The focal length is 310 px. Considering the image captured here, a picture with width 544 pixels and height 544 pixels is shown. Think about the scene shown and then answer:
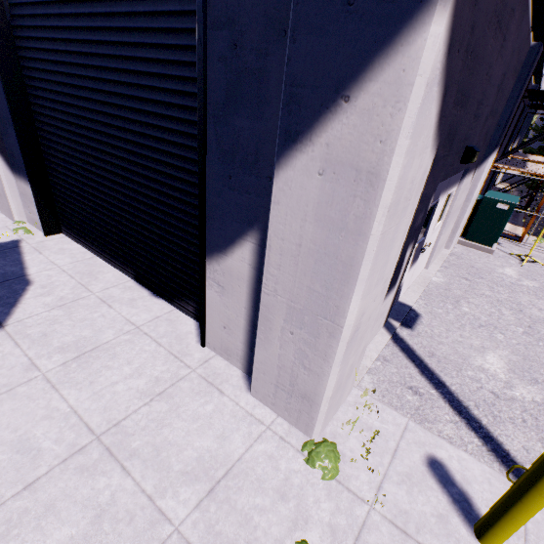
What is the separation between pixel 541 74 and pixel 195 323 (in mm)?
13902

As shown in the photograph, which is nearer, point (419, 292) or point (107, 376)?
point (107, 376)

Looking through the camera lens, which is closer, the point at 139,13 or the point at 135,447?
the point at 135,447

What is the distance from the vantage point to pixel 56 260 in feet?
20.1

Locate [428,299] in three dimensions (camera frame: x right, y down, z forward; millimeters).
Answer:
(3387, 600, 6672)

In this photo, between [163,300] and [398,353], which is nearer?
[398,353]

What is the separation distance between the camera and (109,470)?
2.92 meters

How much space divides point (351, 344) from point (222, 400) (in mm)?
1804

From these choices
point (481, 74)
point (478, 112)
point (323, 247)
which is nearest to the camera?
point (323, 247)

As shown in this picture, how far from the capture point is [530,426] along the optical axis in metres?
4.02

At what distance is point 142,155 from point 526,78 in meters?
8.57

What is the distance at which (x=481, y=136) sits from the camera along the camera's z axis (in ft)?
20.4

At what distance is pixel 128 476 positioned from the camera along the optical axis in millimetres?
2889

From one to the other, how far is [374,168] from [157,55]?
3036 mm

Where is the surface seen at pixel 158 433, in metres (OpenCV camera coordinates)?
(-1.20, 1.72, 3.29)

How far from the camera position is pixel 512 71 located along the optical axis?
6.22 meters

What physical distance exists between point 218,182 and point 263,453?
113 inches

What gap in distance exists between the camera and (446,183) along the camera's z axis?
5.57 meters

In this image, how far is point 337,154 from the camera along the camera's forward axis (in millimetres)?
2195

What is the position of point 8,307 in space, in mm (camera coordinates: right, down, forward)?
(-3986, 541, 4799)

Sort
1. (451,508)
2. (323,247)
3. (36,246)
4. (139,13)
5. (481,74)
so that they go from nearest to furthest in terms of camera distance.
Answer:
1. (323,247)
2. (451,508)
3. (139,13)
4. (481,74)
5. (36,246)

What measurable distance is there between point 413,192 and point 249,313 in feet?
6.97

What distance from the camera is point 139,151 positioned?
442 cm
